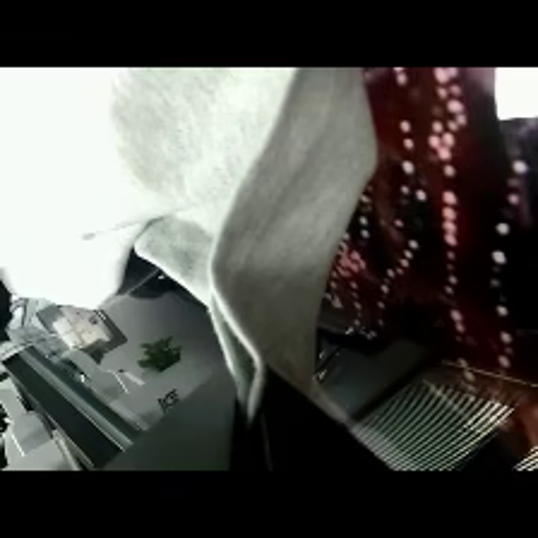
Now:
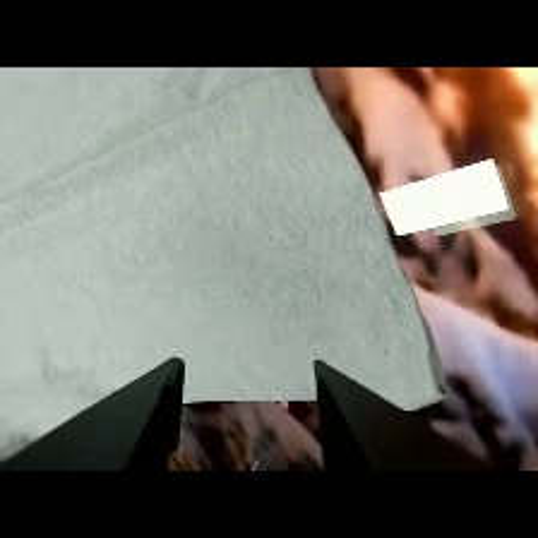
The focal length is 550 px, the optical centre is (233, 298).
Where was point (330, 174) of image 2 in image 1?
out of view
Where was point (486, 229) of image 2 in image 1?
out of view
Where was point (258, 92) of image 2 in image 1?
out of view
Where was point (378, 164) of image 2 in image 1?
out of view
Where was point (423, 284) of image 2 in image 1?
out of view
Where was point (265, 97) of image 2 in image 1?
out of view
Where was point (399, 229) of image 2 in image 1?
out of view
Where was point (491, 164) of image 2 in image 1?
out of view
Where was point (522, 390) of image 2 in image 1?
out of view
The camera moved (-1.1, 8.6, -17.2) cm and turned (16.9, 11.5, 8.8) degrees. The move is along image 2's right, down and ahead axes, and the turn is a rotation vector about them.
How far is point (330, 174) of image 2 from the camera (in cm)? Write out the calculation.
Same point in image 1: out of view, so can't triangulate
Depth by eye ≈ 29.7 cm
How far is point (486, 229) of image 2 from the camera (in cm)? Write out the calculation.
Same point in image 1: out of view, so can't triangulate
Depth by eye ≈ 26.1 cm
